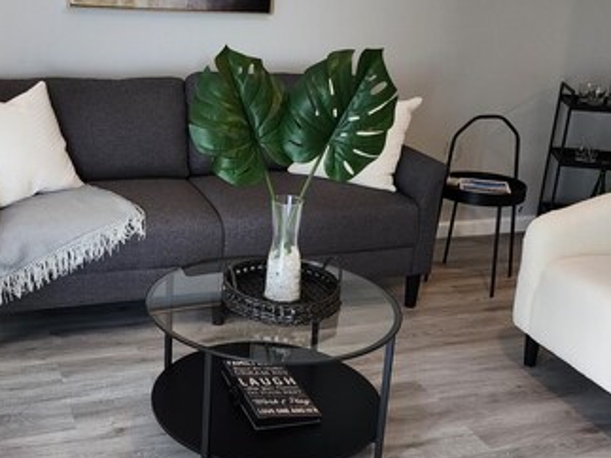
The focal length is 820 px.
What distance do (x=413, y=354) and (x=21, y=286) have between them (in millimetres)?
1460

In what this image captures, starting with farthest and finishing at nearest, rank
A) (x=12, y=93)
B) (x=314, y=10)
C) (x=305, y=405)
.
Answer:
(x=314, y=10), (x=12, y=93), (x=305, y=405)

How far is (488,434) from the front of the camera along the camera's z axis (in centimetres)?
265

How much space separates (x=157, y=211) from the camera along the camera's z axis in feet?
9.87

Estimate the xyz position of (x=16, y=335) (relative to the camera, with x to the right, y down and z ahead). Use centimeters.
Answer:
(-109, 40, 299)

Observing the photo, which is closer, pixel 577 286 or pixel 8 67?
pixel 577 286

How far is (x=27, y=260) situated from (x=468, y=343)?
5.58 ft

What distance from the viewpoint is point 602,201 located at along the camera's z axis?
301 cm

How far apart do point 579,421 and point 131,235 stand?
64.6 inches

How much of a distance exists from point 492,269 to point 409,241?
0.57 meters

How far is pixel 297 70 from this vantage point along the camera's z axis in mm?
3898

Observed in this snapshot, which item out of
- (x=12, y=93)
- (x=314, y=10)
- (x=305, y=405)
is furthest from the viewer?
(x=314, y=10)

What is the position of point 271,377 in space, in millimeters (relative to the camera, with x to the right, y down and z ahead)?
(-107, 455, 2507)

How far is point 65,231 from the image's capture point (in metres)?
2.80

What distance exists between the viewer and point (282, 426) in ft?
7.58

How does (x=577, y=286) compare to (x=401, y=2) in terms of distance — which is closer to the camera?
(x=577, y=286)

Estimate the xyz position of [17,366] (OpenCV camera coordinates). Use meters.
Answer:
(-1.01, 0.48, 2.78)

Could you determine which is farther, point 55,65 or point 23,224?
point 55,65

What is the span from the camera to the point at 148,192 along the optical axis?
126 inches

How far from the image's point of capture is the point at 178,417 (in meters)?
2.33

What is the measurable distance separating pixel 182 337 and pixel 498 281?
7.10 feet

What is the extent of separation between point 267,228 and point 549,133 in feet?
6.97

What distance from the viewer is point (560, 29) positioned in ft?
14.3
